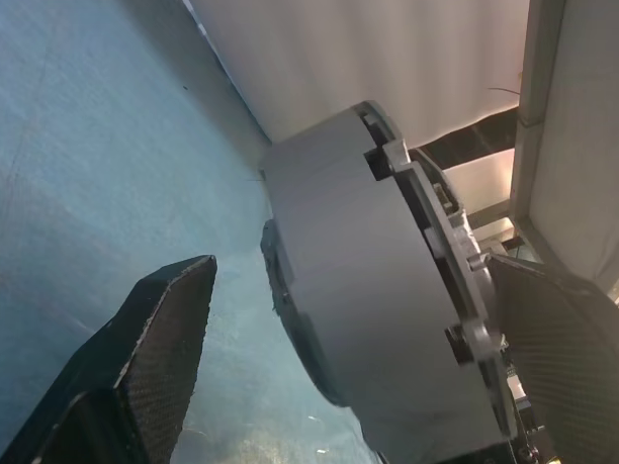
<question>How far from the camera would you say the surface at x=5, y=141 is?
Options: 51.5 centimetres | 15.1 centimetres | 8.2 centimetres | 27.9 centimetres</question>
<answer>15.1 centimetres</answer>
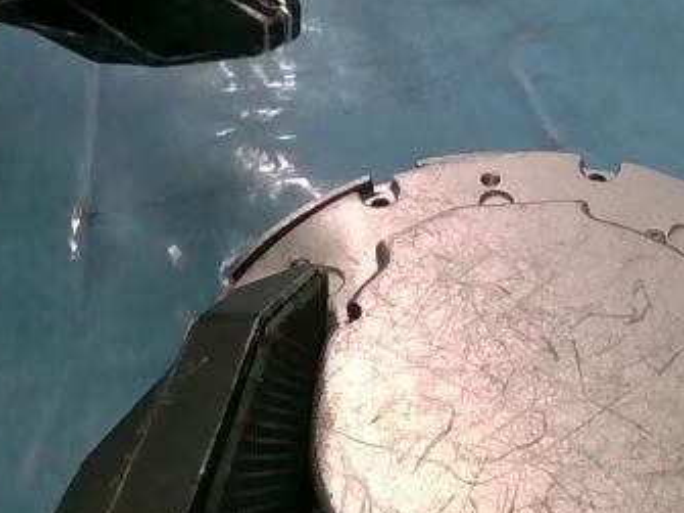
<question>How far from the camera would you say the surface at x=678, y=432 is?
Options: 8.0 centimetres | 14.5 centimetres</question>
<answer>8.0 centimetres</answer>
